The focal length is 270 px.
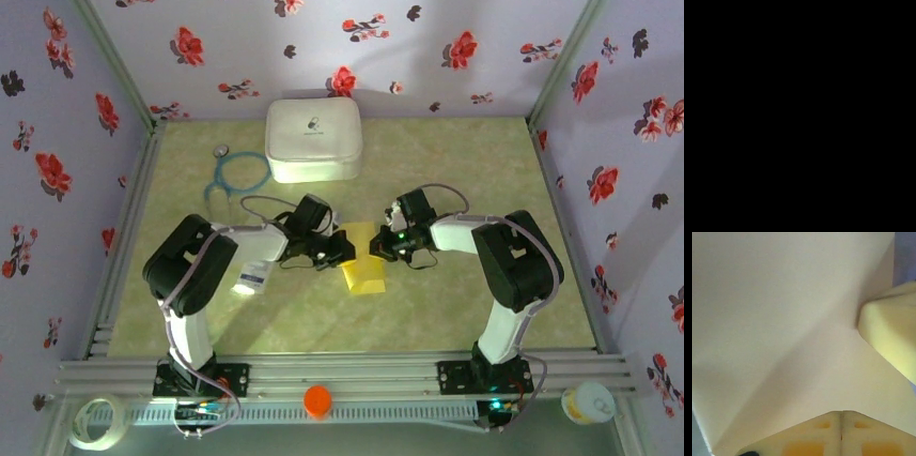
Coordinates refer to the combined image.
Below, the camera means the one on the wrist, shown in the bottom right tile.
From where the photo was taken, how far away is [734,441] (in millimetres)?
97

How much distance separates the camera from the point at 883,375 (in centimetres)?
15.3

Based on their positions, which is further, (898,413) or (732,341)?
(898,413)

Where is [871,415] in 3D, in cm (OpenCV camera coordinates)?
(4.0, 4.3, 16.0)

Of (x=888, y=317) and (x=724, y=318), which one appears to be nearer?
(x=724, y=318)

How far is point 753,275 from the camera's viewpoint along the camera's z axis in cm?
8.0

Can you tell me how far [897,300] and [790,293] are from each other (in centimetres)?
4.5

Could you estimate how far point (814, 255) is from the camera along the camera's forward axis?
0.299 feet

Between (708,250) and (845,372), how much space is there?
8.1 cm

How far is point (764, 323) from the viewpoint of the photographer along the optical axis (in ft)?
0.288

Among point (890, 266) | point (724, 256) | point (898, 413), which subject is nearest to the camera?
point (724, 256)

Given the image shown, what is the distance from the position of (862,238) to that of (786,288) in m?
0.040

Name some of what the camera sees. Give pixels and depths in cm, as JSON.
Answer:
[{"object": "sheet", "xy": [771, 276], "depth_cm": 8.3}]

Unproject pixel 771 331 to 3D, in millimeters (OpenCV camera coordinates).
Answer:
(-11, -4, 91)

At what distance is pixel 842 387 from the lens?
0.129m

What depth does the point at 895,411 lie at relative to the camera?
0.597 ft

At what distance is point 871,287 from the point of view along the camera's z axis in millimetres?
118
